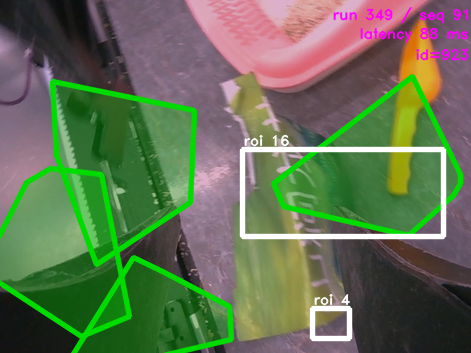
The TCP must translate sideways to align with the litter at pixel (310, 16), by 8 centimetres to the right.
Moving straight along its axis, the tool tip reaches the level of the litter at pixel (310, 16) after 41 centimetres.
